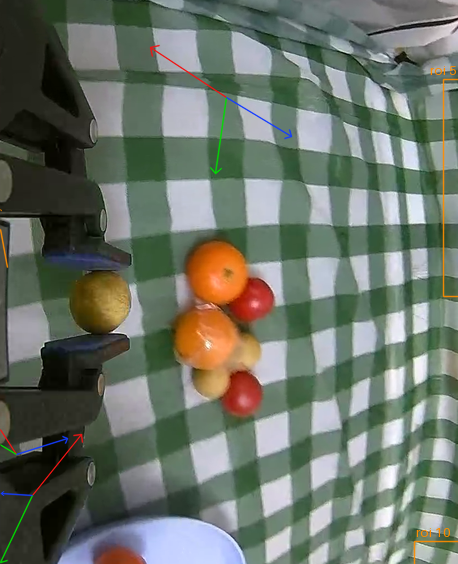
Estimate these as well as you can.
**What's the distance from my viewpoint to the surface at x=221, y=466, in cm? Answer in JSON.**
{"answer_cm": 29.1}

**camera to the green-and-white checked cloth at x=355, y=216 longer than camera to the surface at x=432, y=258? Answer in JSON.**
{"answer": false}

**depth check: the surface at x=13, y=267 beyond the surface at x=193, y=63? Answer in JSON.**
{"answer": false}

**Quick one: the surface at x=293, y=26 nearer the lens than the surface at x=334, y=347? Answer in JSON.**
{"answer": true}

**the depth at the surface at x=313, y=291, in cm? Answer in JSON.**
{"answer_cm": 32.9}

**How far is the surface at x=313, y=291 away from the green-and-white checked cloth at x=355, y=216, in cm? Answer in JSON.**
{"answer_cm": 8.6}

